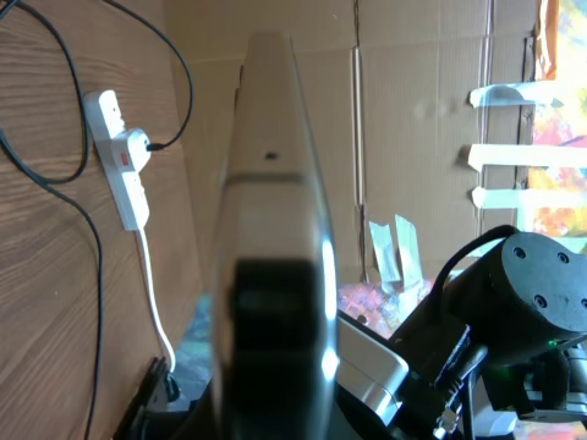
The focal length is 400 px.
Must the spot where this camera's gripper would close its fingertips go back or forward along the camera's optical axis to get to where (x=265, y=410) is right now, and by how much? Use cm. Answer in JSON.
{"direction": "back", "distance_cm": 4.2}

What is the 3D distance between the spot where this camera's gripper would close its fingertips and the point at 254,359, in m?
0.045

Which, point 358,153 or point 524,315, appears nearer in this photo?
point 524,315

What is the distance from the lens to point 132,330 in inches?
23.43

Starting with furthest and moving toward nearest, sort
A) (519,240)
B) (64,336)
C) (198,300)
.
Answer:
(198,300) → (64,336) → (519,240)

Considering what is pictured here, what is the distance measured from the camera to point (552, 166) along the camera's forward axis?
1043 millimetres

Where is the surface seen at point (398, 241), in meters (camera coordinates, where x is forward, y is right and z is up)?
(1.082, 0.279, -0.057)

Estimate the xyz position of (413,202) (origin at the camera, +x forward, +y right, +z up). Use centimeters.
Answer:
(105.2, 31.3, 4.7)

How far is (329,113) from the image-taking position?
3.201 feet

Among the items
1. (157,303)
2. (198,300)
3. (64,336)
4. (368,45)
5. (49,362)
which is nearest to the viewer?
(49,362)

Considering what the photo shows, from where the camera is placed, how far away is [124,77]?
2.102 feet

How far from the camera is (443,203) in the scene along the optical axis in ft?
3.469

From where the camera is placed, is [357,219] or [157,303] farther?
[357,219]

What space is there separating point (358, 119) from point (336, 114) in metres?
0.056

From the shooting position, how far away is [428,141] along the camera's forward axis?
1.008 meters

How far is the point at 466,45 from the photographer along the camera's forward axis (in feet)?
3.108

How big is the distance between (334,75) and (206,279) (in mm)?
633

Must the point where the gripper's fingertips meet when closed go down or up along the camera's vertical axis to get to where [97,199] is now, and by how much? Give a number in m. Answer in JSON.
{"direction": "up", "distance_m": 0.061}

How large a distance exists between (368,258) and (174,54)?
71.2 cm

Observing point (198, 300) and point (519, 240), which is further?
point (198, 300)

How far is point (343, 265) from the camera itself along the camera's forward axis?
3.592 ft

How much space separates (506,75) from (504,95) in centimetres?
4.8

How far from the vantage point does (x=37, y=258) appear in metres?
0.384

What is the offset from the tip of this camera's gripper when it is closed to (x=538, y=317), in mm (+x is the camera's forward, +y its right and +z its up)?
(96, 121, -12)

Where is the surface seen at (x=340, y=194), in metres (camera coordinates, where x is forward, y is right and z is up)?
(1.036, 0.120, 0.065)

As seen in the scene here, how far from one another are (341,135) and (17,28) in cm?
72.9

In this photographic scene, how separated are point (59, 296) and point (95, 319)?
0.085 metres
